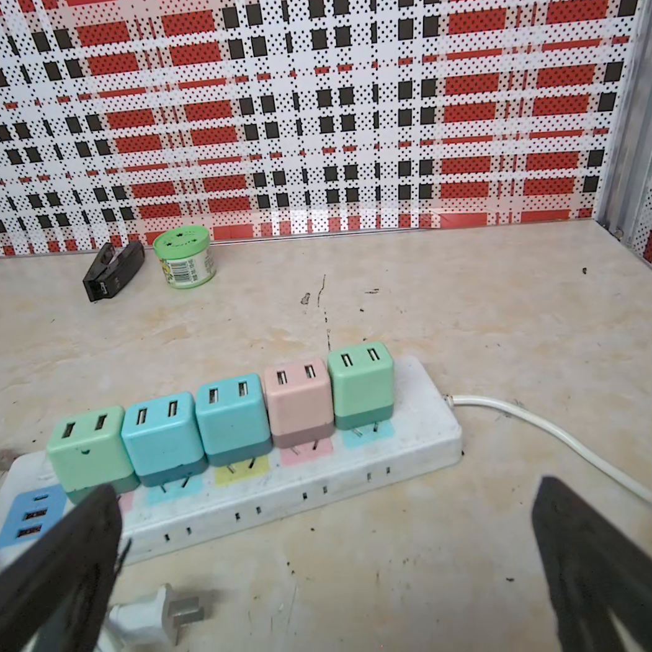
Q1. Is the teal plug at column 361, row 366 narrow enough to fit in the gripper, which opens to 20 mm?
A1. no

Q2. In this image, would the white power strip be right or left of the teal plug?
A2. left

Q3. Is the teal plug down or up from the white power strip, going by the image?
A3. up

